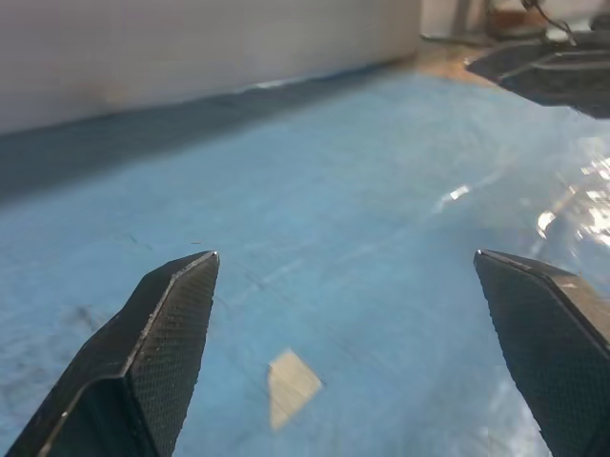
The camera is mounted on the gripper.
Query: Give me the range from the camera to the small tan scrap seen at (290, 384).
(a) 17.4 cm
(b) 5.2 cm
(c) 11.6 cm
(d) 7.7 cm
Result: a
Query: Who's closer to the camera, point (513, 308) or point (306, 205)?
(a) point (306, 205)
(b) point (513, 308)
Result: b
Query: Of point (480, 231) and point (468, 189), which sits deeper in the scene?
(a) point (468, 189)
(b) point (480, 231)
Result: a
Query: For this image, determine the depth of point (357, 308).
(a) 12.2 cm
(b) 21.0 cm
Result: b
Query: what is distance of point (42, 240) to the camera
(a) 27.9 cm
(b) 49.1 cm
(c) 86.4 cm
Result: a
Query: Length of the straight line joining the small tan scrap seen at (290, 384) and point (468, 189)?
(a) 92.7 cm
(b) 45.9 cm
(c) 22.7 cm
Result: c
